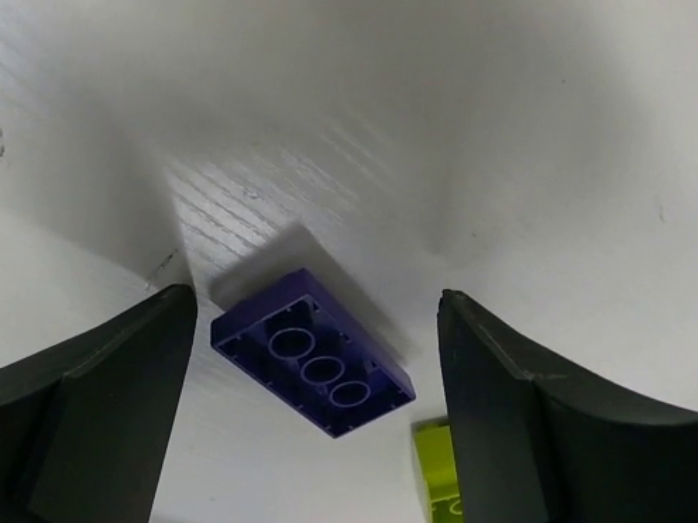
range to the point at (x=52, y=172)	4.7 inches.
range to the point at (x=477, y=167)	5.5 inches.
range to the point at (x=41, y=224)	5.0 inches.
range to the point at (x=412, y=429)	8.5 inches.
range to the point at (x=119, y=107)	4.4 inches.
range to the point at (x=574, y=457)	2.6 inches.
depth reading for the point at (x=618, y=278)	7.0 inches.
